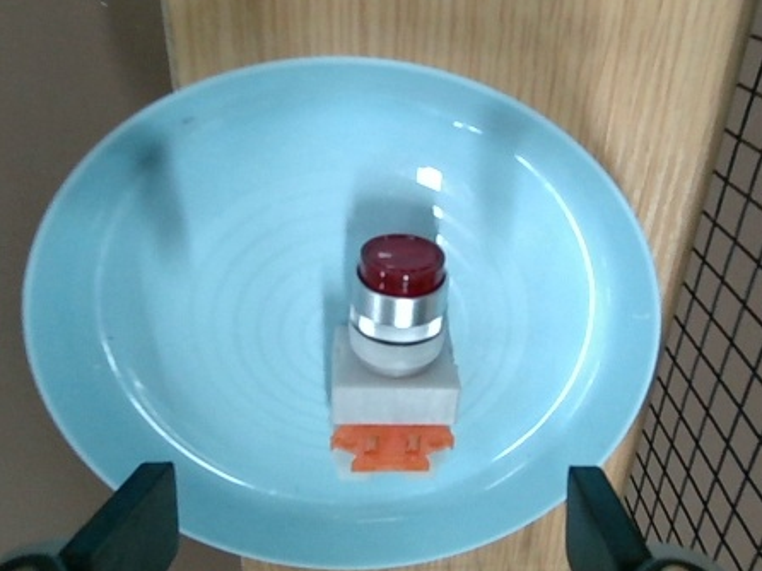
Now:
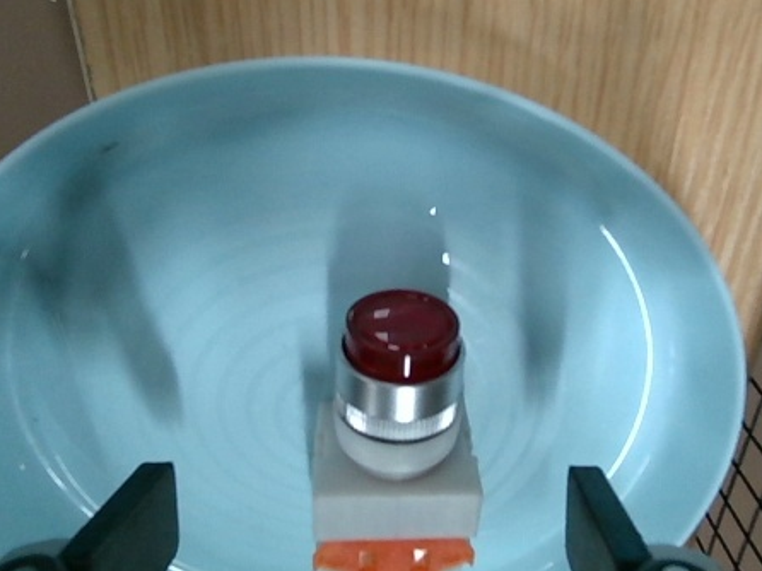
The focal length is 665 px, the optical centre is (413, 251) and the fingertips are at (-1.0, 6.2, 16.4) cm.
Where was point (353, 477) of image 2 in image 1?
[362, 374]
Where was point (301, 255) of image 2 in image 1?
[325, 207]
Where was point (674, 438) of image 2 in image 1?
[612, 359]
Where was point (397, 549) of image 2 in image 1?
[395, 434]
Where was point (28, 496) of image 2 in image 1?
[104, 397]
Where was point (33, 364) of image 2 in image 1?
[115, 293]
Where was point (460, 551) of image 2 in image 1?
[443, 436]
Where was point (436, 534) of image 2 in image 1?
[425, 421]
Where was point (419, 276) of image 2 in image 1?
[415, 224]
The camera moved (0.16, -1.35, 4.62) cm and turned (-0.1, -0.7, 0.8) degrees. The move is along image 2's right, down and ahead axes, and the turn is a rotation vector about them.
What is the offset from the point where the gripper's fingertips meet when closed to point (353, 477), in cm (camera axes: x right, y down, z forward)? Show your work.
In image 1: (362, 374)
Lens distortion: small
Corrected for the turn = (362, 374) rotated by (0.1, 0.7, -0.8) degrees = (372, 373)
Disparity in y = 373 - 477 = -104 px
Pixels from centre = 373 - 251 = 122 px
Depth = (focal length * move down - pixels from centre * move ahead) / disparity = (665 * (-1.35) - 122 * 4.62) / (-104) = (-897.75 - 563.64) / (-104) = -1461.39 / (-104) = 14.1 cm
Right of the camera = (x - centre x) * depth / focal length = (353 - 413) * 14.1 / 665 = -1.3 cm
Down from the camera = (y - centre y) * depth / focal length = (477 - 251) * 14.1 / 665 = 4.8 cm
From the fingertips = (right, down, depth) - fingertips = (-1.3, 4.8, 14.1) - (-1.0, 6.2, 16.4) = (-0.3, -1.4, -2.3) cm
Is that point where the fingertips would close? maybe
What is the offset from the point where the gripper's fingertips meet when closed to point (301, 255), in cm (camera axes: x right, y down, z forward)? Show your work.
In image 1: (325, 207)
Lens distortion: small
Corrected for the turn = (325, 207) rotated by (0.1, 0.7, -0.8) degrees = (333, 207)
Disparity in y = 207 - 255 = -48 px
Pixels from centre = 207 - 251 = -44 px
Depth = (focal length * move down - pixels from centre * move ahead) / disparity = (665 * (-1.35) - (-44) * 4.62) / (-48) = (-897.75 - (-203.28)) / (-48) = -694.47 / (-48) = 14.5 cm
Right of the camera = (x - centre x) * depth / focal length = (301 - 413) * 14.5 / 665 = -2.4 cm
Down from the camera = (y - centre y) * depth / focal length = (255 - 251) * 14.5 / 665 = 0.1 cm
From the fingertips = (right, down, depth) - fingertips = (-2.4, 0.1, 14.5) - (-1.0, 6.2, 16.4) = (-1.4, -6.1, -1.9) cm
Is that point where the fingertips would close? no
